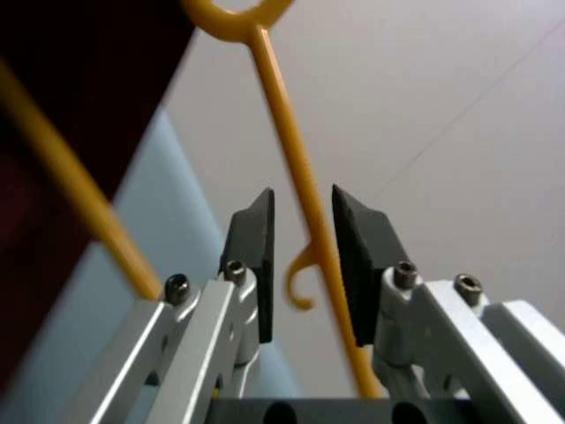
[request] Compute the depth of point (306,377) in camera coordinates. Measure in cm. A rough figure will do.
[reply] 64 cm or so.
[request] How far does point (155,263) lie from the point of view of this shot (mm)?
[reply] It's about 580 mm away.
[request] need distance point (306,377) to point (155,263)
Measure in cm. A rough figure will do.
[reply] Close to 37 cm.
